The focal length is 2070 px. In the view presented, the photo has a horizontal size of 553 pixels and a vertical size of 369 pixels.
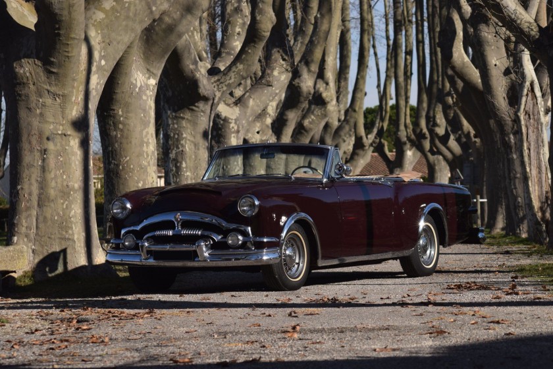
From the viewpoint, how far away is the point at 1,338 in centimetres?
1426

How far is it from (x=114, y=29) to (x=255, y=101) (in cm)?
1986

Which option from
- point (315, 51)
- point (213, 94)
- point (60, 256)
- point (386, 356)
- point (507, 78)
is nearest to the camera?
point (386, 356)

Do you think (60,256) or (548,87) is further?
(548,87)

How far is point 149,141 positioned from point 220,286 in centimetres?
591

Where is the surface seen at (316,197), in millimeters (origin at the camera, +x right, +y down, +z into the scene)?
(413, 131, 21062)

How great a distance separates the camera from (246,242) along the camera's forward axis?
1945 centimetres

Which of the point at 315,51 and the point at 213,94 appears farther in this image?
the point at 315,51

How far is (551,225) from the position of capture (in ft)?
102

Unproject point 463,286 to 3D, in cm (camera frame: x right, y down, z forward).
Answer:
(187, 102, 2064)

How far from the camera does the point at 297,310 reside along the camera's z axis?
1681 cm

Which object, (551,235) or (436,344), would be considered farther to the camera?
(551,235)

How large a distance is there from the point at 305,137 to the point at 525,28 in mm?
29155

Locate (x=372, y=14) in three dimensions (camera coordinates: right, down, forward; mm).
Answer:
(3536, -6258, 76250)

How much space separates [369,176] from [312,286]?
8.99ft

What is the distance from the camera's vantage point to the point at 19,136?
22312 mm

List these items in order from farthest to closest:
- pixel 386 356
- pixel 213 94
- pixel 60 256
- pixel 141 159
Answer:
pixel 213 94
pixel 141 159
pixel 60 256
pixel 386 356

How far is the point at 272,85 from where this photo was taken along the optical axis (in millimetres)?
44031

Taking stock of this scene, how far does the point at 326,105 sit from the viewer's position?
189ft

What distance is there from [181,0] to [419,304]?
1145 cm

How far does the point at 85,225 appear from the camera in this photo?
23.1m

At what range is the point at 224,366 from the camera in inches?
445

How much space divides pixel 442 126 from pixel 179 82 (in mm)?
43621
